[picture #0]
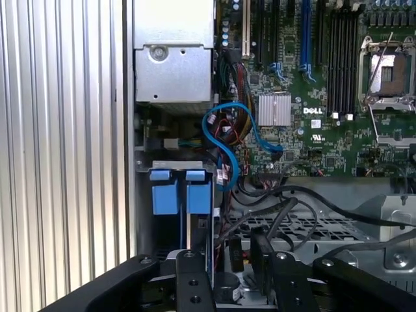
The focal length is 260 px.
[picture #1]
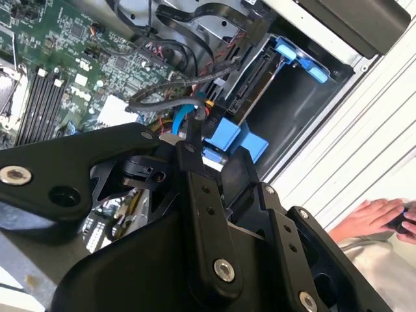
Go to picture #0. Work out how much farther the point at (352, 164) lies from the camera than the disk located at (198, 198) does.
134 millimeters
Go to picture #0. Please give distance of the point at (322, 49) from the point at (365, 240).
247 millimeters
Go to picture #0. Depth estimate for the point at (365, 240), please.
292 millimeters
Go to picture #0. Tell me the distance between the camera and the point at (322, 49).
343 millimeters
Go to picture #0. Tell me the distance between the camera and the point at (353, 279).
98 millimeters
